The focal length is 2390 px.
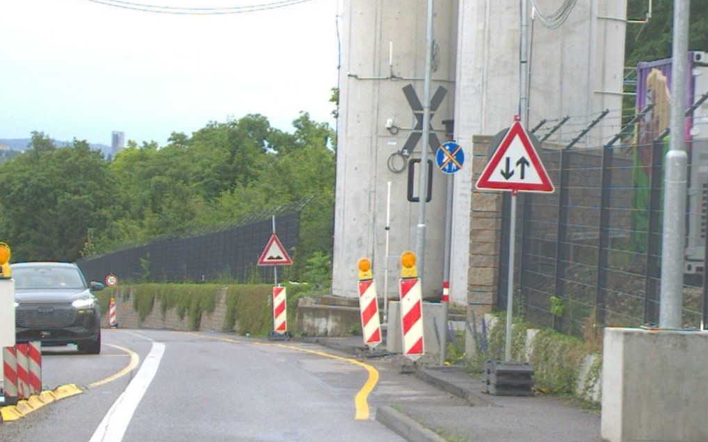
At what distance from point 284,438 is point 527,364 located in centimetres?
794

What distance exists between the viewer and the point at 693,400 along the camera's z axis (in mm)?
17199

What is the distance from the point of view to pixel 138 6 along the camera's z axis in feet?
123

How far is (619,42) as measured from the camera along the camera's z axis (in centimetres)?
5663

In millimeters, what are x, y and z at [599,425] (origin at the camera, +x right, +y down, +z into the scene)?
(2182, 1806, 21211)

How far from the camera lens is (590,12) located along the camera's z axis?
53109mm

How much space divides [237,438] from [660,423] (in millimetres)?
4416

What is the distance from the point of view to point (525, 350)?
95.7ft

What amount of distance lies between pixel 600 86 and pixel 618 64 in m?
3.45

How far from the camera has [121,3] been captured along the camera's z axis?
37.6m

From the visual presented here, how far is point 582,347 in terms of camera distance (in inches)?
1004

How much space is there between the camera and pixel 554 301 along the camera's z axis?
28.3 meters

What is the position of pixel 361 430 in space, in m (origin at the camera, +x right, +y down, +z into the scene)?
(0.07, 1.87, 21.47)

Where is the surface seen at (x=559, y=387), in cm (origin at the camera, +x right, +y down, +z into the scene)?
(227, 182, 2635)

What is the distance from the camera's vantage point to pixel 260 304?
7746 centimetres
